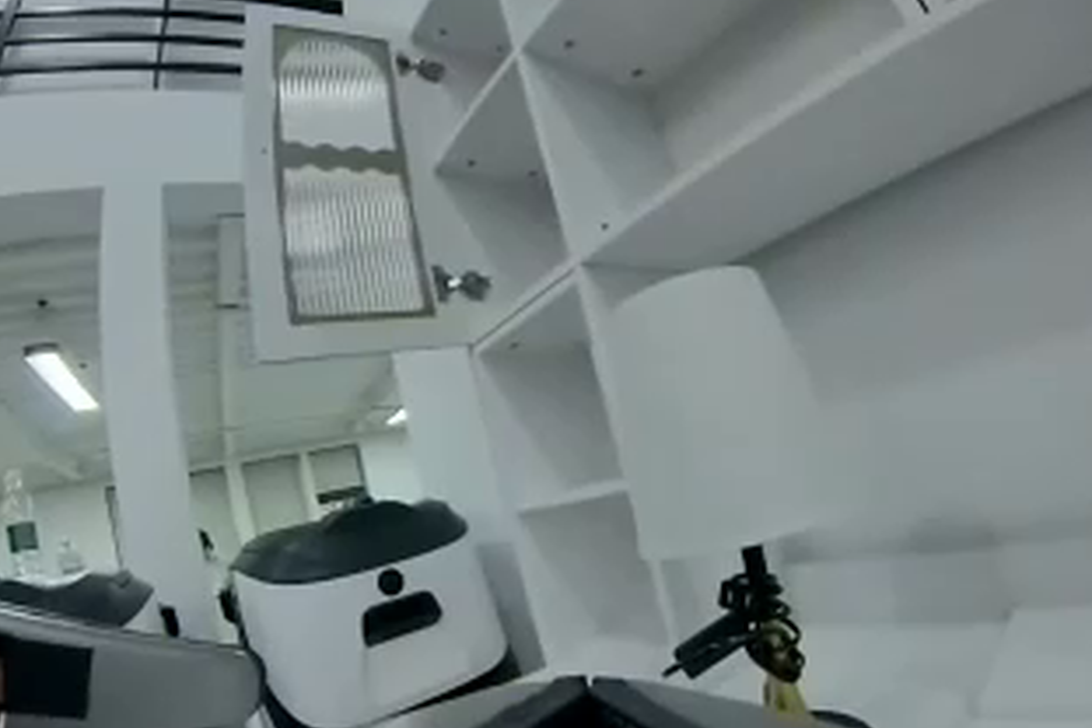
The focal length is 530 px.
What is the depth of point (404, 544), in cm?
101.2
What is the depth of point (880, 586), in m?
0.575
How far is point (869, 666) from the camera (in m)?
0.484
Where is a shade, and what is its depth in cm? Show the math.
Pixel: (715, 421)
Edge pixels: (686, 274), (745, 545)
Span in the image = √((745 − 686)² + (545 − 274)²) = 277 px
Actual span ≈ 16.6 cm
Depth = focal length × actual span ÷ span in the image = 530 × 16.6 ÷ 277 = 31.8 cm
